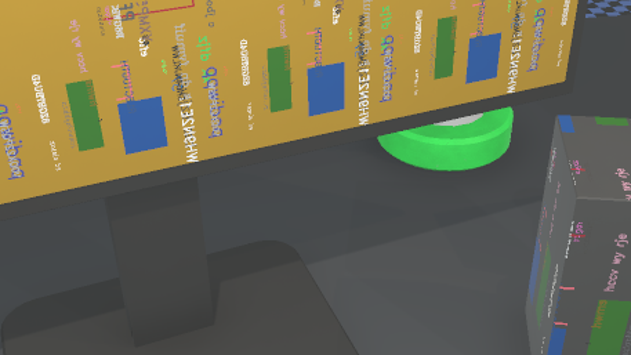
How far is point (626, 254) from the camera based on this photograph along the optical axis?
456 millimetres

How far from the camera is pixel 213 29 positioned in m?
0.46

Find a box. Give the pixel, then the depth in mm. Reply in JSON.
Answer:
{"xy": [605, 261], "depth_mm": 460}

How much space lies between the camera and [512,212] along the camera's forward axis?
707mm

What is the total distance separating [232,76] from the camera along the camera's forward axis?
47.9cm

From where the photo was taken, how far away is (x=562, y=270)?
1.536 ft

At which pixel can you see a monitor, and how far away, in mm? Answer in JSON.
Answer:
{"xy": [140, 64], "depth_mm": 454}

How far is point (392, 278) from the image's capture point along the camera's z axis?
639 mm

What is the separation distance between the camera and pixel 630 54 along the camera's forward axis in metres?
0.96
